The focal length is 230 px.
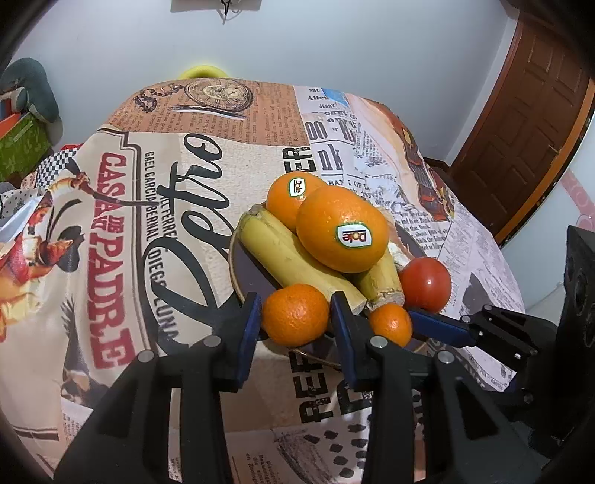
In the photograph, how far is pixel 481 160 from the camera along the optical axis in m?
1.41

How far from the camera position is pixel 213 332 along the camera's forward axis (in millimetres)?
141

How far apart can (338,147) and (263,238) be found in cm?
23.0

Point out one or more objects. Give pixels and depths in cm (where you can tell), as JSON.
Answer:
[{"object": "dark plate", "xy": [244, 261], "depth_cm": 16.6}, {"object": "brown door", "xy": [521, 123]}, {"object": "red tomato", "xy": [426, 285], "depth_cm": 15.0}, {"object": "newspaper-print cloth", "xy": [149, 223], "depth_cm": 18.9}]

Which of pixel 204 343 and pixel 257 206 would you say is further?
pixel 257 206

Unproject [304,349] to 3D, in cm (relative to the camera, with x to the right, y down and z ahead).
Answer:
(0.4, 6.5, 12.5)

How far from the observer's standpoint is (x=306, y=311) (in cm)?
10.8

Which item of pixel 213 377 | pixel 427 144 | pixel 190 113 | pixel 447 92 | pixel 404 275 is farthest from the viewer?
pixel 427 144

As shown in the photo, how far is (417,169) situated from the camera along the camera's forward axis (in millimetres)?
358

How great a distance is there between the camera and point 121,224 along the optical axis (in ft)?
0.60

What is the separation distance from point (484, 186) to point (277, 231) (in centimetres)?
210.9

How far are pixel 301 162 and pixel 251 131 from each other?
9.9cm

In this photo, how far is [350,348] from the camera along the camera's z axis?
7.7 centimetres

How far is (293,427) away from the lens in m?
0.11

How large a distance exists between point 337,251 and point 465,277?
21.6 centimetres

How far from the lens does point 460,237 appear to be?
274 millimetres

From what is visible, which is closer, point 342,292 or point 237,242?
point 342,292

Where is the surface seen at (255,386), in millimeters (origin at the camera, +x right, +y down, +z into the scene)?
(-28, 96, 126)
